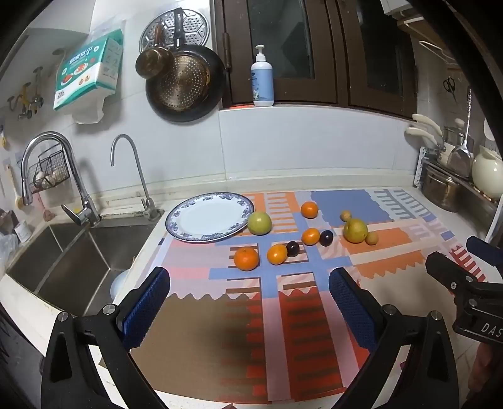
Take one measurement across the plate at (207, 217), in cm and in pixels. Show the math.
Physical size ≈ 21.5 cm
Opposite edges: (166, 227), (253, 207)
Size in the image = √((253 - 166)² + (227 - 207)²) = 89 px
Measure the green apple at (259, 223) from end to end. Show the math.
Physical size ≈ 4.7 cm
Opposite edges: (259, 211), (259, 235)
Size in the image = 235 - 211 = 24 px
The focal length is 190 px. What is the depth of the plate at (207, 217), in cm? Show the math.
Distance = focal length × physical size / size in the image = 190 × 21.5 / 89 = 45.9 cm
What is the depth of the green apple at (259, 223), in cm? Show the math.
Distance = focal length × physical size / size in the image = 190 × 4.7 / 24 = 37.2 cm
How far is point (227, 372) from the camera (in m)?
0.168
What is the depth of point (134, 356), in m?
0.173
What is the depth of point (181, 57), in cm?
33.9
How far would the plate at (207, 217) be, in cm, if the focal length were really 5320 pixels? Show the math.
Distance = focal length × physical size / size in the image = 5320 × 21.5 / 89 = 1285.2 cm
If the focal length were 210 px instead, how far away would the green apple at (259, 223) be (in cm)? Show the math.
Distance = focal length × physical size / size in the image = 210 × 4.7 / 24 = 41.1 cm
